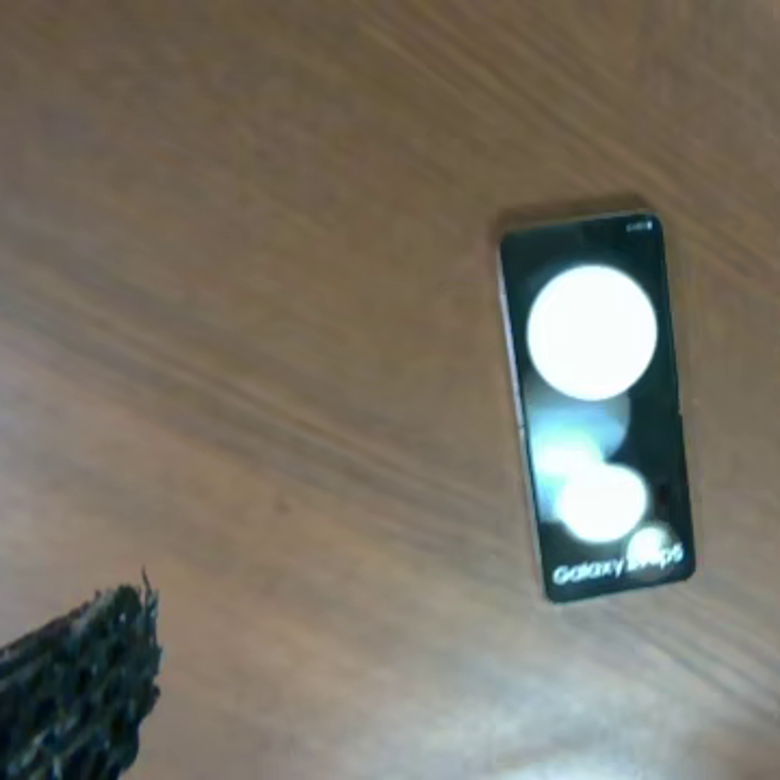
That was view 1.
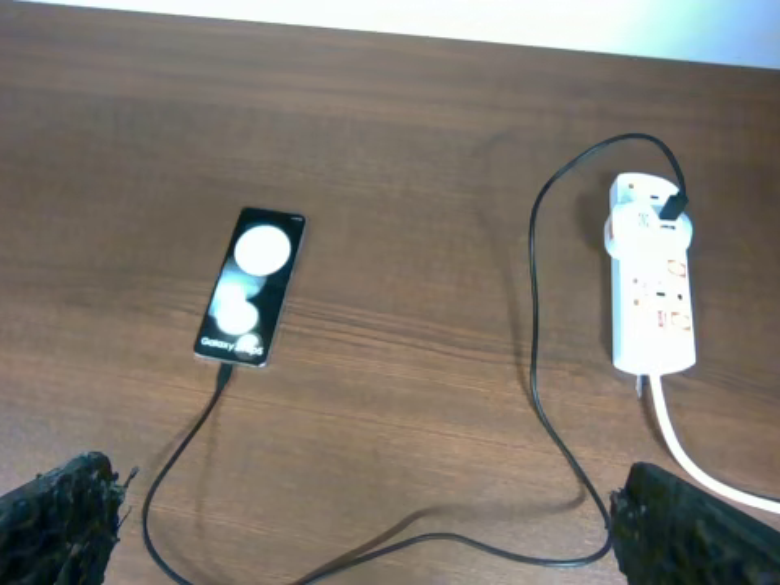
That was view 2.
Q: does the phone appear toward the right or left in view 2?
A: left
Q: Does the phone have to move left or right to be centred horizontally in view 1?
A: left
